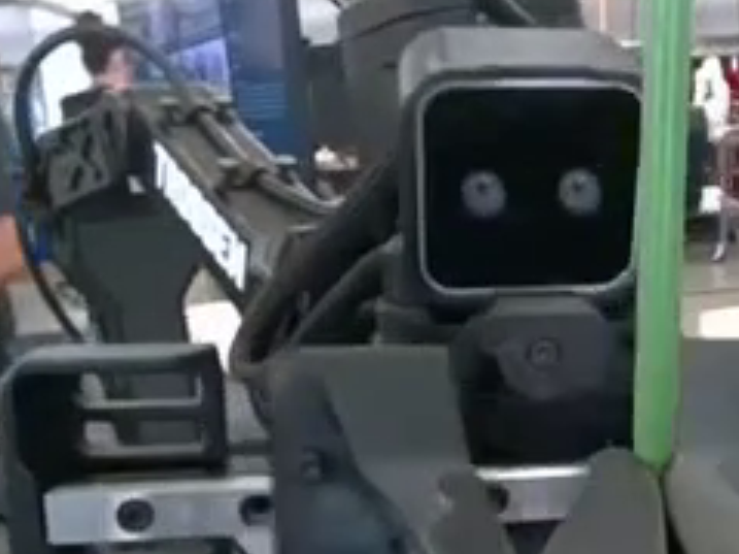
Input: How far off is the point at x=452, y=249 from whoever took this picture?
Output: 7.7in
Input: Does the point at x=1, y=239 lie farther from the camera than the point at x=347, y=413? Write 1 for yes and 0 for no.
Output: 1
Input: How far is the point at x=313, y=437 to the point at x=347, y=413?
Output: 0.3in
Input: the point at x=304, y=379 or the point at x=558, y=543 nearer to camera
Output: the point at x=558, y=543
